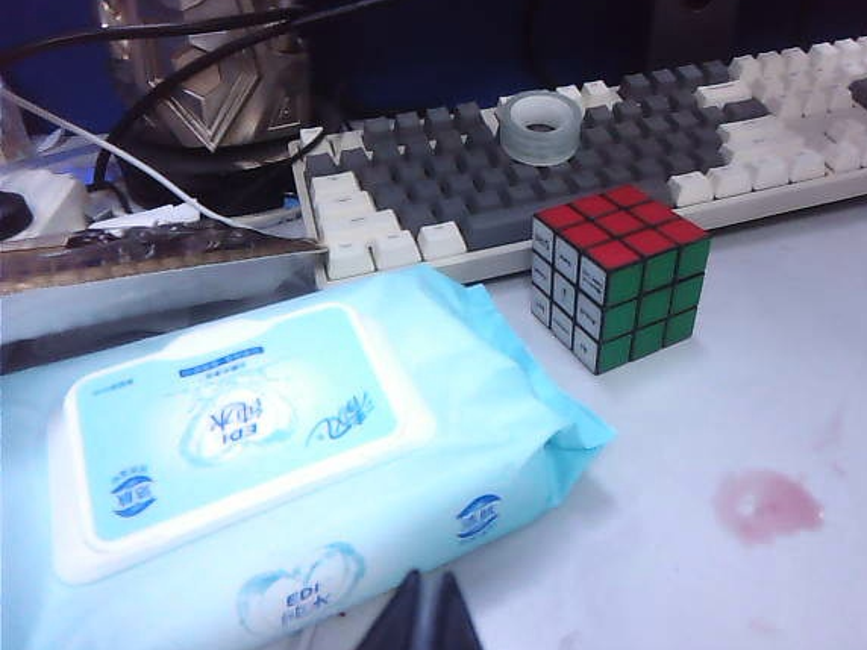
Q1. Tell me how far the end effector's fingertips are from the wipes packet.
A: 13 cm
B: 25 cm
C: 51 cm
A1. A

